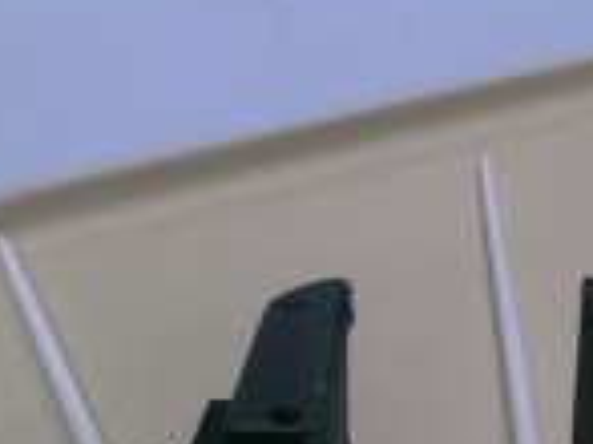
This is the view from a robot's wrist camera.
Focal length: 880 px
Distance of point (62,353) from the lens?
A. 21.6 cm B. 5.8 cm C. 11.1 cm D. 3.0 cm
A. 21.6 cm
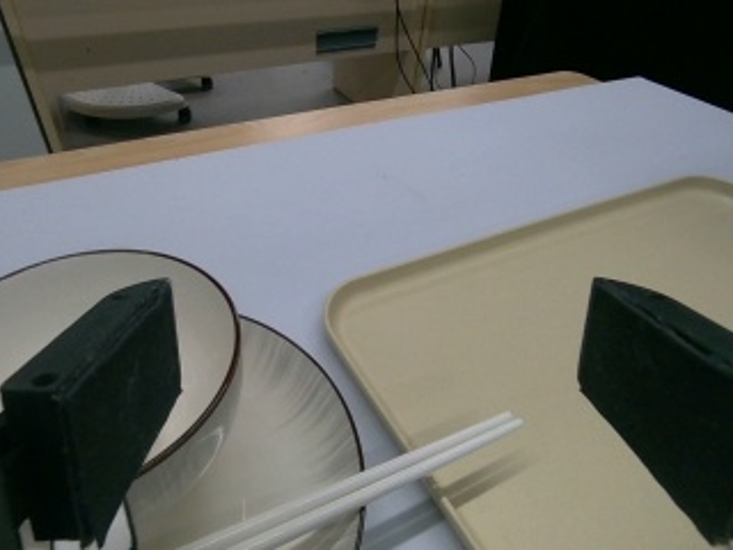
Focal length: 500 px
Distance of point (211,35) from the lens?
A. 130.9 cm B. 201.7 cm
A. 130.9 cm
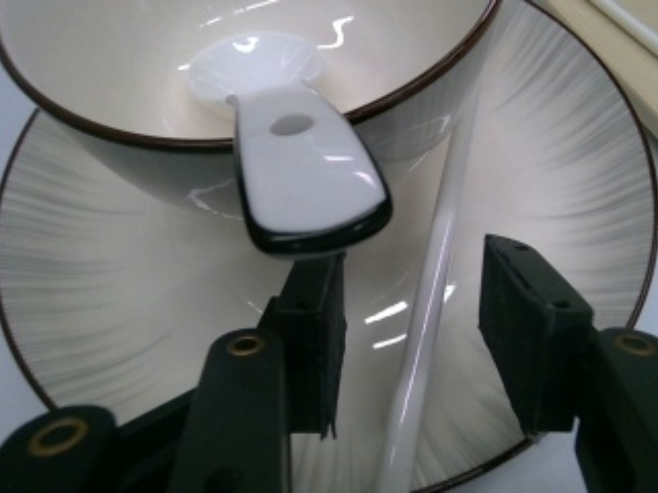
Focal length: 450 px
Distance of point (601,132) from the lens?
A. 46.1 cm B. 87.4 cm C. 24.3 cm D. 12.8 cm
D. 12.8 cm
